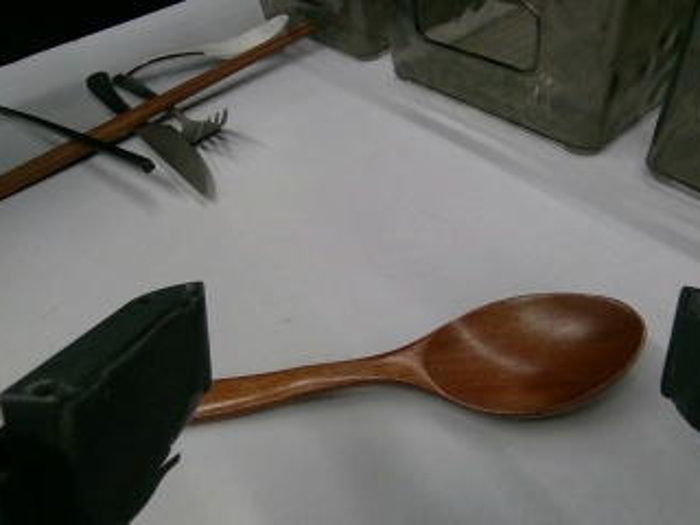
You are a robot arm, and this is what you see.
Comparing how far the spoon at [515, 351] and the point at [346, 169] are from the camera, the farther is the point at [346, 169].
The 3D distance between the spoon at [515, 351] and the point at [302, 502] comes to 0.077 metres.
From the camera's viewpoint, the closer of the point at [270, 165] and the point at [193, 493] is the point at [193, 493].
